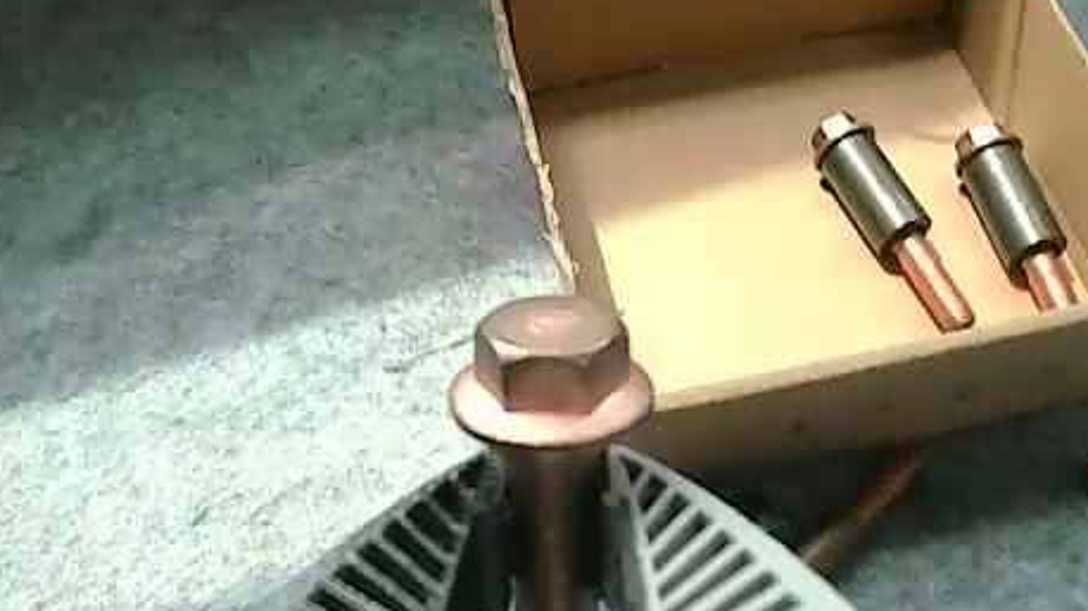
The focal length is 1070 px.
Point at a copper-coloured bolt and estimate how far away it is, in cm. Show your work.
Position in the image: (884, 210)
Endpoints: (867, 241), (921, 207)
Apparent span = √((921 - 867)² + (241 - 207)²) = 64 px
Physical span ≈ 1.8 cm
Depth = focal length · physical span / apparent span = 1070 · 1.8 / 64 = 30.1 cm
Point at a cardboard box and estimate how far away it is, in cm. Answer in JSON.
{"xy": [678, 60], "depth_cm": 36.3}
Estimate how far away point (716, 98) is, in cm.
35.8
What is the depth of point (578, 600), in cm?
13.1
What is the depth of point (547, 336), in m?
0.119
